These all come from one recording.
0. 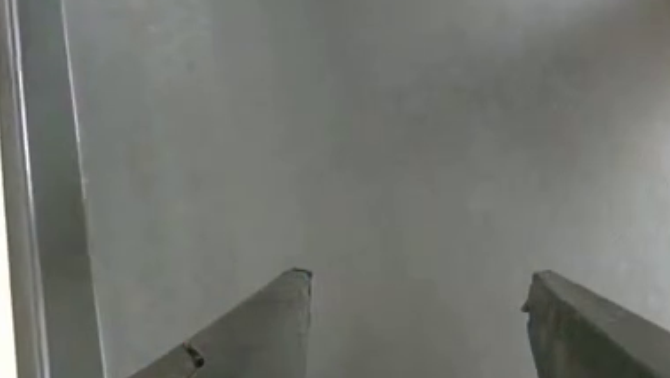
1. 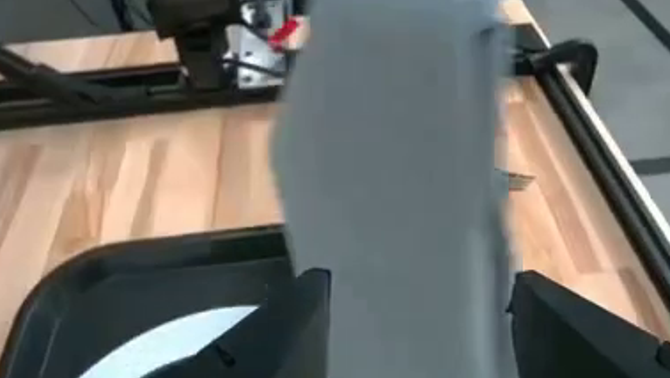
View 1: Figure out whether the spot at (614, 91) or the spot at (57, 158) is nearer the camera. the spot at (57, 158)
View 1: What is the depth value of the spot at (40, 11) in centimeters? roughly 231.3cm
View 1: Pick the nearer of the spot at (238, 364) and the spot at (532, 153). the spot at (238, 364)
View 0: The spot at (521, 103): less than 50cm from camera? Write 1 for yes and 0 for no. 1
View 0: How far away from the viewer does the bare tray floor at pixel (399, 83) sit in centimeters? roughly 26.0cm
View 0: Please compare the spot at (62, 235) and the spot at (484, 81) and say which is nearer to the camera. the spot at (62, 235)
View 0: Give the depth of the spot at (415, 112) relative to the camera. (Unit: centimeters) roughly 25.5cm
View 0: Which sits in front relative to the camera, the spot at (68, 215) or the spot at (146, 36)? the spot at (68, 215)
